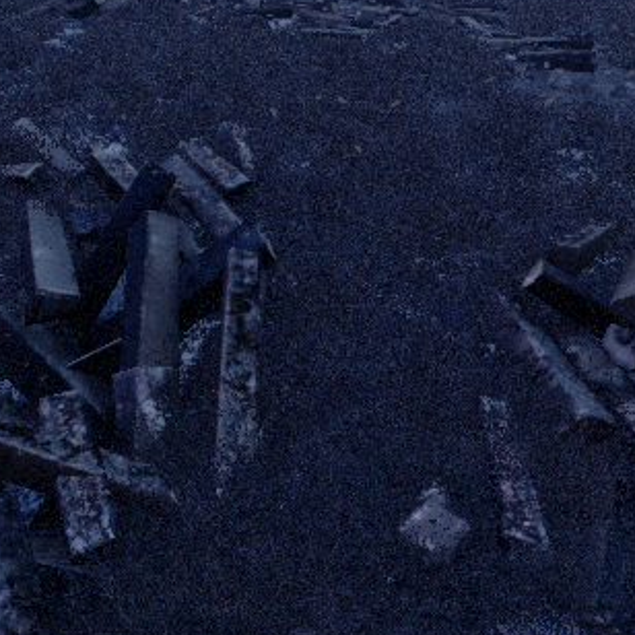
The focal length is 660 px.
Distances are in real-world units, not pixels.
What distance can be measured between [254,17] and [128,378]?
335 inches

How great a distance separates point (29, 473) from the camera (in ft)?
9.28

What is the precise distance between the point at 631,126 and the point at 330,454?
4811 mm

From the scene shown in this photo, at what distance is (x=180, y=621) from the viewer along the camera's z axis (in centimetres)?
250

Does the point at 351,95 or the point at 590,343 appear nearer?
the point at 590,343

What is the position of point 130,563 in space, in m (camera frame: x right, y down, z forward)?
(-0.62, 0.79, 2.40)

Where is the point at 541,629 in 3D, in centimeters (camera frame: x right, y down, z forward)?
(79, 107, 255)

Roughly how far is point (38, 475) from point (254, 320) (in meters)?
1.14

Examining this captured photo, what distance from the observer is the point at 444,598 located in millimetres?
2513

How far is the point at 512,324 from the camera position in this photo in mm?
3754

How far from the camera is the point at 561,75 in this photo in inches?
311

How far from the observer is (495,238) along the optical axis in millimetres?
4557

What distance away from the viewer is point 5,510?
101 inches

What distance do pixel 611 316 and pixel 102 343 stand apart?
2.85 metres

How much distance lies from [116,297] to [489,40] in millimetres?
7232

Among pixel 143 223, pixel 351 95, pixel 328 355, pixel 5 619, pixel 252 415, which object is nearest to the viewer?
pixel 5 619

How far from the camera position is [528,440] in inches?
113

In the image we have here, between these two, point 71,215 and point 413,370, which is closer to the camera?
point 413,370

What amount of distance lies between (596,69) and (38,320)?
791cm

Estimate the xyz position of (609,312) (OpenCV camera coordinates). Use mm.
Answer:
(1644, -55, 3733)

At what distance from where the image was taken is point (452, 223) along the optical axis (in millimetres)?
4614

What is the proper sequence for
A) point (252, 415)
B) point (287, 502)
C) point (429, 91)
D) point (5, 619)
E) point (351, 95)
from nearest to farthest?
point (5, 619) < point (287, 502) < point (252, 415) < point (351, 95) < point (429, 91)

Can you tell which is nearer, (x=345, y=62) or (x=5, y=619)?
(x=5, y=619)
